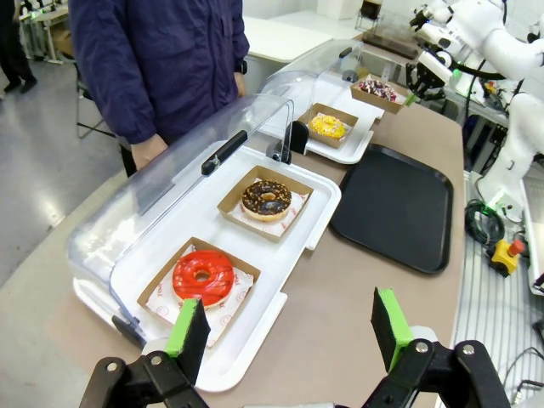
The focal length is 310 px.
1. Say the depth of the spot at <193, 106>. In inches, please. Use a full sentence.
From the viewpoint of this photo, the spot at <193, 106> is 26.8 inches away.
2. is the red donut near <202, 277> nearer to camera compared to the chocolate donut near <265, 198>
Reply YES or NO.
YES
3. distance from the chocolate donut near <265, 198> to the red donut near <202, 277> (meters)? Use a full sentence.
The red donut near <202, 277> lies at a distance from the chocolate donut near <265, 198> of about 0.196 meters.
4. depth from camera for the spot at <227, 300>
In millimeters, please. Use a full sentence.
Measured from the camera, the spot at <227, 300> is 443 millimeters away.
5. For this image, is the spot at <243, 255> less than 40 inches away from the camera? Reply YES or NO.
YES
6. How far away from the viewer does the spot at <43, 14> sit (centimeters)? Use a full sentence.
The distance between the lens and the spot at <43, 14> is 236.6 centimeters.
